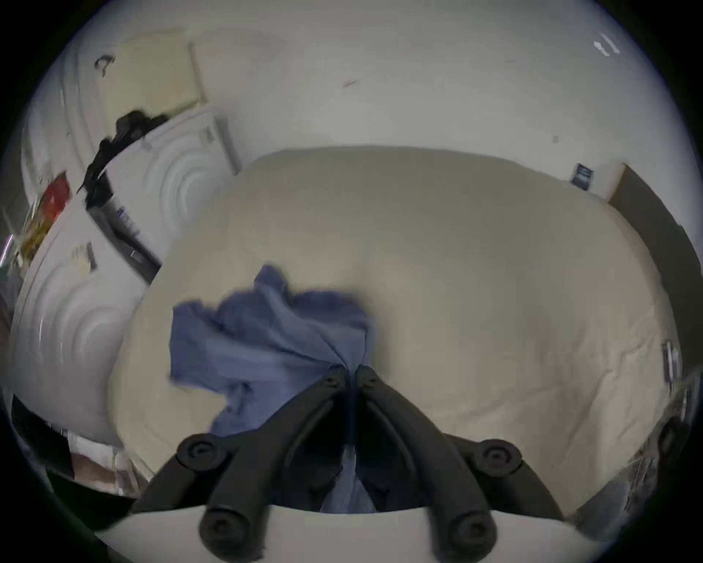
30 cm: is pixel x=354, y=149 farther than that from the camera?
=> Yes.
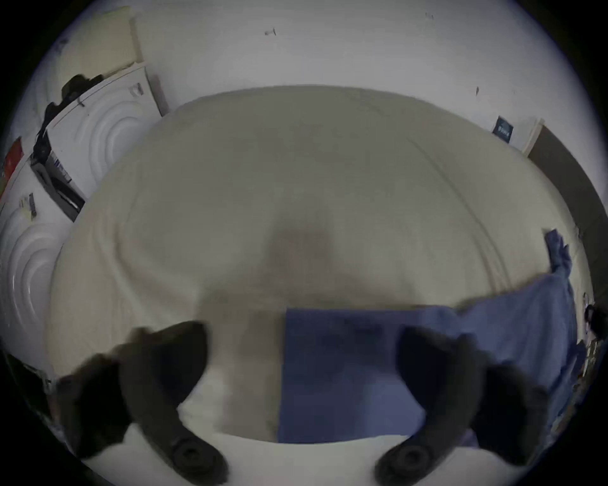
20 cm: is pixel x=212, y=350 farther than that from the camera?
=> No.
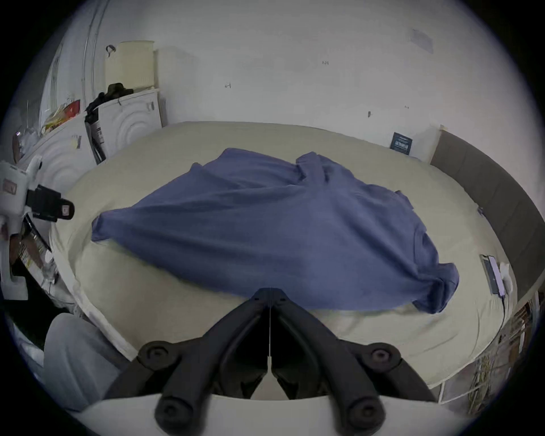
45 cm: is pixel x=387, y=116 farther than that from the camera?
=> Yes.
